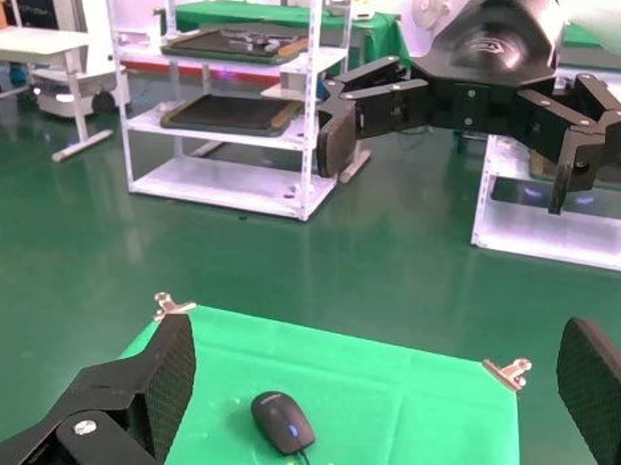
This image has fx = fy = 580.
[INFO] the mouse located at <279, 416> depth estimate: 728 mm
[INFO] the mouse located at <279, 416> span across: 56 mm
